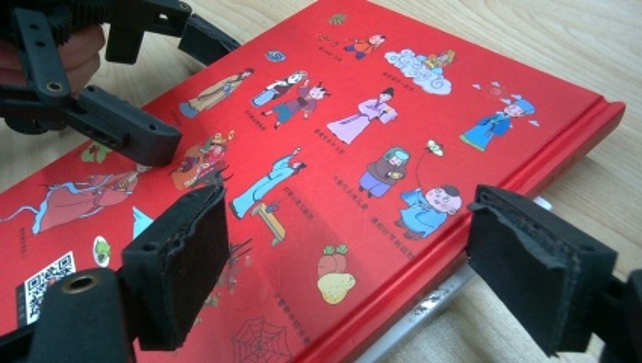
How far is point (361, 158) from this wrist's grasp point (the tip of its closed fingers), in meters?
0.02

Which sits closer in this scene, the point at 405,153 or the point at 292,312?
the point at 292,312

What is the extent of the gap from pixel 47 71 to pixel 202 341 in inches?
4.92

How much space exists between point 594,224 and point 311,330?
11.9cm

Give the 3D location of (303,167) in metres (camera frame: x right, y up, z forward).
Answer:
(-0.006, 0.006, 0.129)

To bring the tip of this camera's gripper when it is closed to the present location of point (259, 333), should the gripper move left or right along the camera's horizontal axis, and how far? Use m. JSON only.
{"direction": "left", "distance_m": 0.026}

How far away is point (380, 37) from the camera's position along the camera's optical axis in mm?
176

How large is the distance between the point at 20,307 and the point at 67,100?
0.267 ft

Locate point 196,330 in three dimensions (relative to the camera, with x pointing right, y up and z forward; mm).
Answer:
(-36, -43, 95)

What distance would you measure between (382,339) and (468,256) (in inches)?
1.31

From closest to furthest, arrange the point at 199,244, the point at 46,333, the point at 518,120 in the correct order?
the point at 46,333 < the point at 199,244 < the point at 518,120

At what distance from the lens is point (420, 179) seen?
109 millimetres

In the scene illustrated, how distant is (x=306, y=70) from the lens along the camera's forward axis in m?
0.17

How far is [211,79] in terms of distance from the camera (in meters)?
0.19

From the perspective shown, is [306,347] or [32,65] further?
[32,65]

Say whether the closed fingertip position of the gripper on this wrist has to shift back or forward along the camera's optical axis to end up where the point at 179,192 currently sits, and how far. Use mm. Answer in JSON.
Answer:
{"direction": "forward", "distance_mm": 26}

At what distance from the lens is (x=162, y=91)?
0.24m

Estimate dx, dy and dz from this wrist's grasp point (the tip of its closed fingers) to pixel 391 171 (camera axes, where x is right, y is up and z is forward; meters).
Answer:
(0.016, 0.012, 0.002)

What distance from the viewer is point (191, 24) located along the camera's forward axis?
0.677 ft

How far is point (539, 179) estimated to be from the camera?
0.10 m

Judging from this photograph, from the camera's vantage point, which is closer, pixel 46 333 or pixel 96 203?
pixel 46 333

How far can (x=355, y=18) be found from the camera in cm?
19.2

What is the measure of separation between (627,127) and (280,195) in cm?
15.8

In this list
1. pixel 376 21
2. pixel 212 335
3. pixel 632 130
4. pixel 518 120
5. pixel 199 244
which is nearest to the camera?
pixel 199 244

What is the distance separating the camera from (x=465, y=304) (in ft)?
0.40

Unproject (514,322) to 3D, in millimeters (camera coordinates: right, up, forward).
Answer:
(69, -50, 115)

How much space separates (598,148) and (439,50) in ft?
0.27
